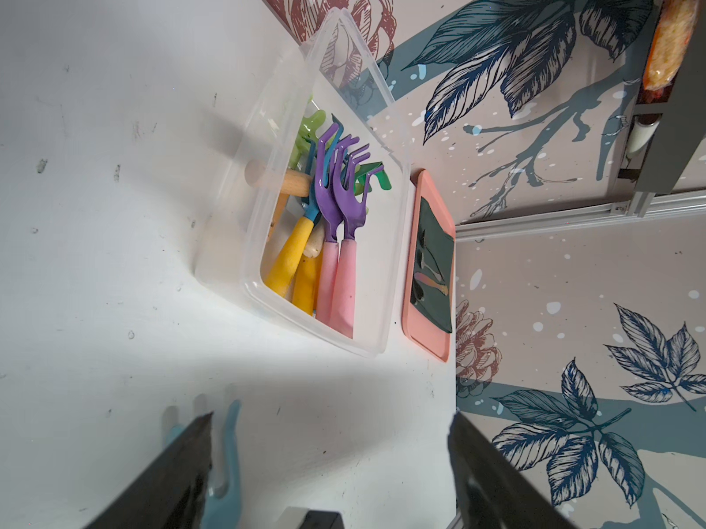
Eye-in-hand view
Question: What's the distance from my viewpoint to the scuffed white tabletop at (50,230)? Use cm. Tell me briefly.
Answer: 16.8 centimetres.

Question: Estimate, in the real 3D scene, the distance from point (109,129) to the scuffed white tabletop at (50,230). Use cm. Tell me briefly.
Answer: roughly 7.7 centimetres

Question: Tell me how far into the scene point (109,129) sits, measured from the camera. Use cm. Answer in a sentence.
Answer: Its depth is about 19.7 centimetres.

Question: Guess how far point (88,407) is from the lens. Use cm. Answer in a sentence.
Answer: It's about 18.0 centimetres away.

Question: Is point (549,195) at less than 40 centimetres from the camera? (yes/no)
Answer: No.

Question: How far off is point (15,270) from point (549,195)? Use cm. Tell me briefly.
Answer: Straight line: 101.7 centimetres.

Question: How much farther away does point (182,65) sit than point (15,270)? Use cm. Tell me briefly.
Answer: Estimated 8.9 centimetres.

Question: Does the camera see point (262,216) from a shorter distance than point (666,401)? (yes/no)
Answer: Yes.

